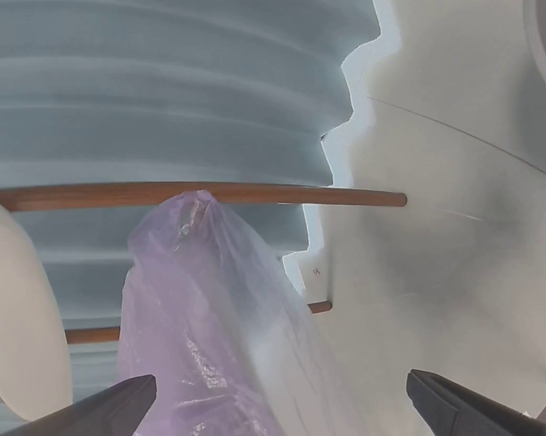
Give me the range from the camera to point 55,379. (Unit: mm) 339mm
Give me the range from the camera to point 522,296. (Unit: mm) 295mm
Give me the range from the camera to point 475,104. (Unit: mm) 375mm
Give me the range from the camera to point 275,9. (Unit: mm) 472mm
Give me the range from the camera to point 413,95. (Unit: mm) 492mm
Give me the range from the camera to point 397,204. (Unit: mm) 502mm
